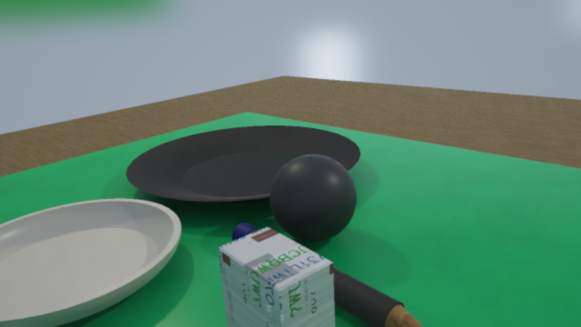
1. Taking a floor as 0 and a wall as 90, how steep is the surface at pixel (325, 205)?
~77 degrees.
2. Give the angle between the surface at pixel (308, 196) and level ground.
~64 degrees.
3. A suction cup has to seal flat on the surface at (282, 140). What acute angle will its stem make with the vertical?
~22 degrees.
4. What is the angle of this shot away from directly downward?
~71 degrees.
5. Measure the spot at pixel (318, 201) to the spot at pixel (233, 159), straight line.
~21 centimeters.
